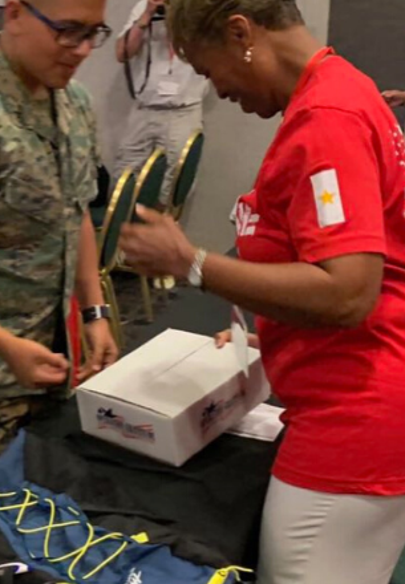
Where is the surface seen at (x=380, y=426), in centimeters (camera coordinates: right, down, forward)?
(24, 19, 116)

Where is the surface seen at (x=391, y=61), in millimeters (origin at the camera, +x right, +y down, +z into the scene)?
(1082, -1322, 4824)

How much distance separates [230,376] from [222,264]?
358mm

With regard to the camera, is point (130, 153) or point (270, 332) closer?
point (270, 332)

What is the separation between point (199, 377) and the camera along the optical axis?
1.42 m

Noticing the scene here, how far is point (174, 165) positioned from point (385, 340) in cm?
292

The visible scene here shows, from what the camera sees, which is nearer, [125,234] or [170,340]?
[125,234]

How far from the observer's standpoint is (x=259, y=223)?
120 cm

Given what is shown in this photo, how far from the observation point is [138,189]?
11.1 ft

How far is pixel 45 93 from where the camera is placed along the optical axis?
137 centimetres

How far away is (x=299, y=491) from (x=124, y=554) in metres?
0.27

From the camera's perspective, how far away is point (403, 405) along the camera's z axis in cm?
117

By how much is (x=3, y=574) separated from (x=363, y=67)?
436 cm

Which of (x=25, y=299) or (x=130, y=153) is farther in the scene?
(x=130, y=153)

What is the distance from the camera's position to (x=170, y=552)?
1.11 meters

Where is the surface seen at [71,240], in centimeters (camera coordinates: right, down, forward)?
(-22, -9, 140)

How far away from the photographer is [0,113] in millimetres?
1276

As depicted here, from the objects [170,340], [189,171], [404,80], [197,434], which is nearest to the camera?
[197,434]

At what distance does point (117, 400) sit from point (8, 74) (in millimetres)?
537

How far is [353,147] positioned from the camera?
1.05 m

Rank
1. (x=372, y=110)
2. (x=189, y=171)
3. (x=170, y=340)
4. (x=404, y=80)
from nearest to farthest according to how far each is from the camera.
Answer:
(x=372, y=110), (x=170, y=340), (x=189, y=171), (x=404, y=80)

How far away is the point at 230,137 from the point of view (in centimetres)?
397

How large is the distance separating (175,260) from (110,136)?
3.27 m
